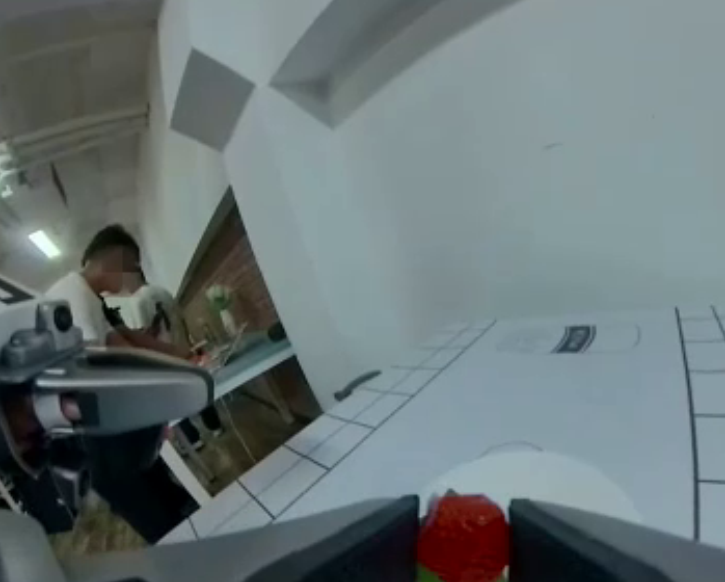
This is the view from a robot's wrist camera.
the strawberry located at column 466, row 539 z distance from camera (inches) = 3
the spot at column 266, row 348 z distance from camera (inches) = 51
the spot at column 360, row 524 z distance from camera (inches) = 3
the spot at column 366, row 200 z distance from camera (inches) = 34
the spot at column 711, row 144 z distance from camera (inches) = 10
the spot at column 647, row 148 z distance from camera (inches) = 13
